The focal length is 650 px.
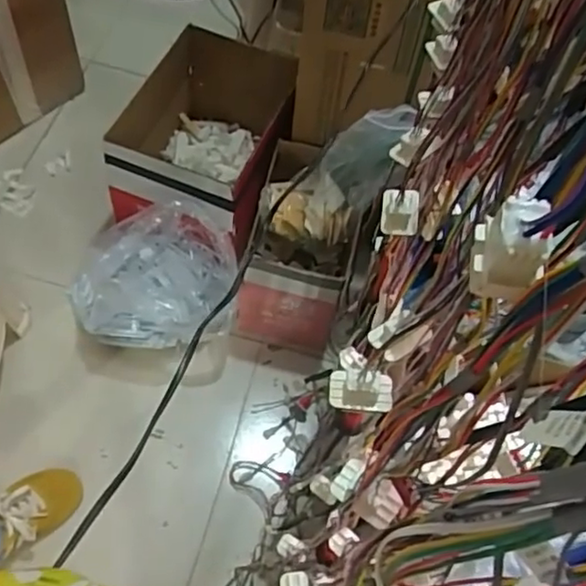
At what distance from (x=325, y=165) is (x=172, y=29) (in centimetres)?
109.8

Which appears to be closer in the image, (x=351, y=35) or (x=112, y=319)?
(x=351, y=35)

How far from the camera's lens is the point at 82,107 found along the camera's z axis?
1.526m

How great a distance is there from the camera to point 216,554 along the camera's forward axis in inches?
41.26

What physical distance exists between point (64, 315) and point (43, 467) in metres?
0.305

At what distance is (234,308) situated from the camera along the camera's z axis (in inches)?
43.57

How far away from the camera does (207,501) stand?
108.2 centimetres

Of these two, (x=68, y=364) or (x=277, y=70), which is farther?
(x=277, y=70)

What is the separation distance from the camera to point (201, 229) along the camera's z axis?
3.694 feet

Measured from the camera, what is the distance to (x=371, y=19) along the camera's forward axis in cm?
99.9

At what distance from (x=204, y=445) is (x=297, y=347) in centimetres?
26.0

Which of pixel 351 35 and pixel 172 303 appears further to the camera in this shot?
pixel 172 303

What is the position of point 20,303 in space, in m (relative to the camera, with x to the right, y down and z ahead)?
(-0.514, 0.020, 1.205)

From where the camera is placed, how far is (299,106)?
1178 mm

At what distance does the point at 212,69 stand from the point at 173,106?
0.117 metres

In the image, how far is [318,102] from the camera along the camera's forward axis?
1.156 m

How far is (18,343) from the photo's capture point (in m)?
1.195

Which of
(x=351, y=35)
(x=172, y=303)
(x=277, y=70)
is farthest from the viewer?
(x=277, y=70)

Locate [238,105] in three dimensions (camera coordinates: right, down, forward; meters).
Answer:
(-0.123, -0.423, 1.458)

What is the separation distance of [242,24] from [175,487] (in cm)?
128.5

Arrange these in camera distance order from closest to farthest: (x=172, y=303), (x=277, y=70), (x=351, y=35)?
(x=351, y=35) → (x=172, y=303) → (x=277, y=70)

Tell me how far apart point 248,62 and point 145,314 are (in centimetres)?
60.5

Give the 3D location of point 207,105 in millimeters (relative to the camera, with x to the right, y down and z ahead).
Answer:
(-194, -424, 1462)
